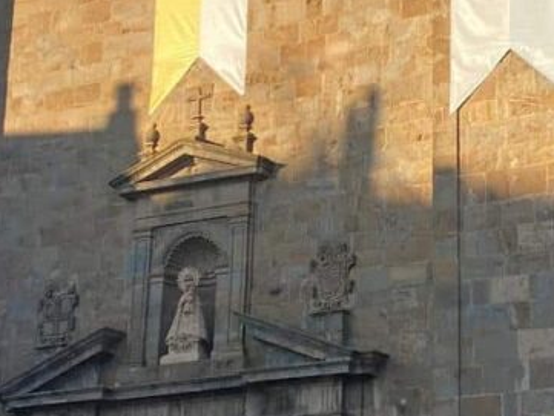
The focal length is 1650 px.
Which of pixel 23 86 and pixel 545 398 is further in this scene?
pixel 23 86

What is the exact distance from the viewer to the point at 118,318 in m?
16.1

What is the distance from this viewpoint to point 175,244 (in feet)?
52.3

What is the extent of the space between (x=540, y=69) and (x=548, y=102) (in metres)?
0.32

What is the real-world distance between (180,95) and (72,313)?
239 cm

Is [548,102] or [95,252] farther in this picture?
[95,252]

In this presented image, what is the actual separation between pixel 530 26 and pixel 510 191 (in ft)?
5.00

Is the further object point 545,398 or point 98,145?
point 98,145

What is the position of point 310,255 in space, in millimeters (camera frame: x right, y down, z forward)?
(309, 433, 15092)

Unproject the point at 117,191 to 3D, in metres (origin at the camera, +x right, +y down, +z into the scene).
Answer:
(-1.58, -0.17, 16.55)

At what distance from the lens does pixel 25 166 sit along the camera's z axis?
57.1 ft

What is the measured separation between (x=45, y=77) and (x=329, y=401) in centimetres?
533

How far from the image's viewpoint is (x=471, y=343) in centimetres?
1346

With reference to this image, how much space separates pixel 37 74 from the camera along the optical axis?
1769 centimetres

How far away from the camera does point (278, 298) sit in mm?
15181

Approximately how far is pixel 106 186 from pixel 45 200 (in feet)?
2.62

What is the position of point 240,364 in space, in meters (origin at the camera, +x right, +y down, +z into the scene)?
(-0.33, 1.41, 15.03)

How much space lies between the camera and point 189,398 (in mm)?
15281

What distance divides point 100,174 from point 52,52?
5.48 feet

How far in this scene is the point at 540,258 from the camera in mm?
13388

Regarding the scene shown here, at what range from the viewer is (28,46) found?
1788cm
